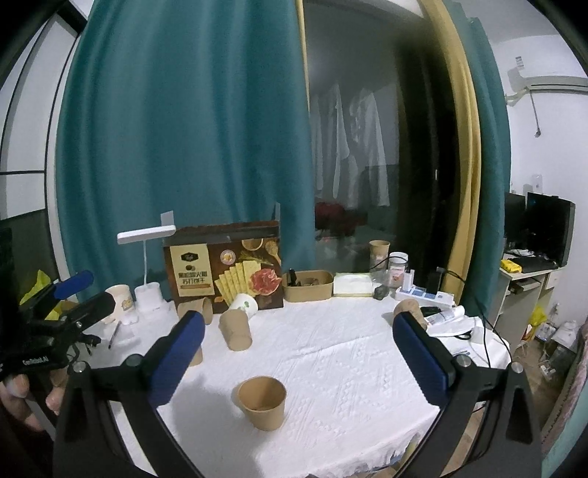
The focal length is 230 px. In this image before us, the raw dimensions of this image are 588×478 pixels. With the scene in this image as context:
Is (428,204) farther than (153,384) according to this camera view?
Yes

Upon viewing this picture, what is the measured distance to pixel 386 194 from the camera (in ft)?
4.560

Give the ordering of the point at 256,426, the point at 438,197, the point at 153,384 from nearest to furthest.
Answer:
the point at 153,384 < the point at 256,426 < the point at 438,197

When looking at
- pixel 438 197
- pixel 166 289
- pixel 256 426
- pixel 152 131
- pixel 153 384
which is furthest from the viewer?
pixel 438 197

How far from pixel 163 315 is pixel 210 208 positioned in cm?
36.7

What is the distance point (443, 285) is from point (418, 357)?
1069 millimetres

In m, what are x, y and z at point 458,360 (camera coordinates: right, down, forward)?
(0.061, 0.043, 0.061)

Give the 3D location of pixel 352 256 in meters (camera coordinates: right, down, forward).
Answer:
(0.328, 0.059, 1.300)

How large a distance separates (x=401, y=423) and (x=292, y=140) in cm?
70.9

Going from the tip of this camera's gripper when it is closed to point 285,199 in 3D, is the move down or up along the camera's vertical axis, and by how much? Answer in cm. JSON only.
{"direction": "up", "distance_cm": 17.8}

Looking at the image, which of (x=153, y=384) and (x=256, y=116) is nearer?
(x=153, y=384)

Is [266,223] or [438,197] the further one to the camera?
[438,197]

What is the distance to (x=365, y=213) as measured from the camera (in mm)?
1436

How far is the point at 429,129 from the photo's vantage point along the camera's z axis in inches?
36.86

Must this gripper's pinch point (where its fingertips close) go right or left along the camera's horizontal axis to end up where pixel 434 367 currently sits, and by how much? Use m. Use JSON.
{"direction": "right", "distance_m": 0.050}

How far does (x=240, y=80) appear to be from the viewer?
1.852ft

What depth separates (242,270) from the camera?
1.995 ft

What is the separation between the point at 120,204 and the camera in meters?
0.552

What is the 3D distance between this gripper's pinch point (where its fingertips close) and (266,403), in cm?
29.4

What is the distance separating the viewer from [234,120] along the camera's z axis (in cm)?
60.6

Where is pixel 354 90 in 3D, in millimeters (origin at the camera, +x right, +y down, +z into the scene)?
(354, -963, 1120)

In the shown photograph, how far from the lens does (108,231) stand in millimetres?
561

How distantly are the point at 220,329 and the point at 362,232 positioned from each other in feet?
3.753

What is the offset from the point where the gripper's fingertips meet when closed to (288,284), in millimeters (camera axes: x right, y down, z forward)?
(-29, 87, 605)

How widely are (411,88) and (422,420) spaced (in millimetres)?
1497

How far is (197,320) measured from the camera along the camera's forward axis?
0.101 metres

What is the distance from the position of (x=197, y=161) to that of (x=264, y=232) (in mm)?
305
